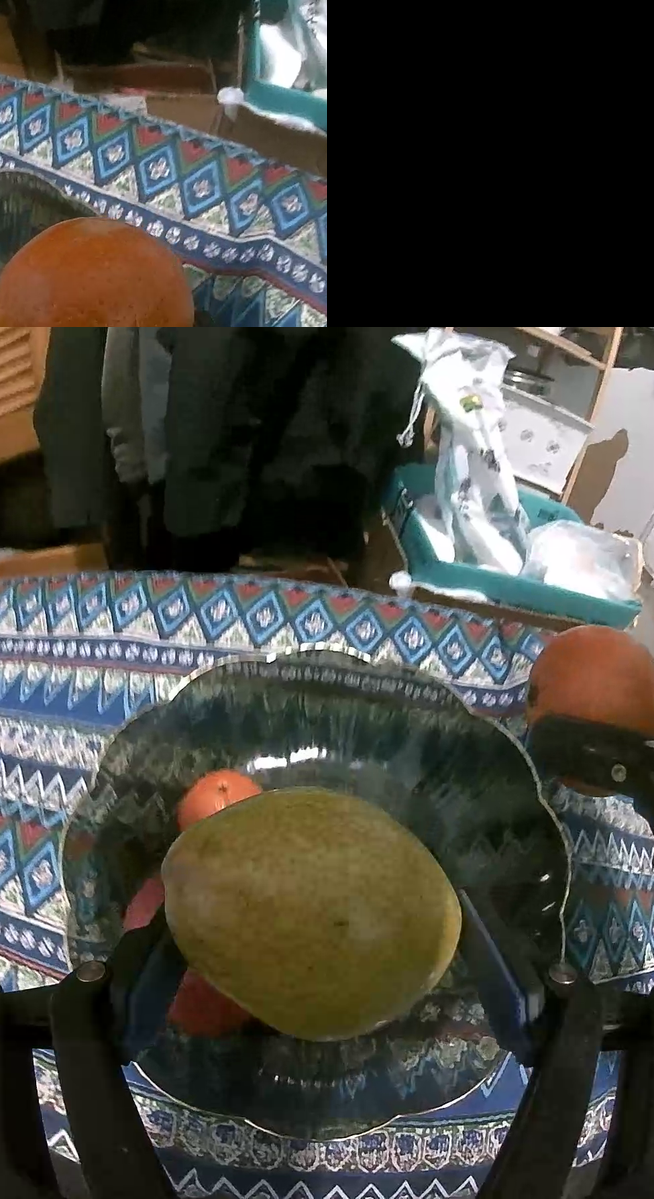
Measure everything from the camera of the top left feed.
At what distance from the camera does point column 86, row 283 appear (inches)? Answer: 3.2
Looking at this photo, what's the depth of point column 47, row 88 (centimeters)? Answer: 32.7
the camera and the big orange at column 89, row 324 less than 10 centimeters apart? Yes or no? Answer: Yes
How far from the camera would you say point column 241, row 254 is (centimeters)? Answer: 23.6
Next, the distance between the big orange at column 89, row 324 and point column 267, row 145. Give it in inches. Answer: 15.1
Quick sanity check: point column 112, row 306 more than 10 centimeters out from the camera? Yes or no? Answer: No
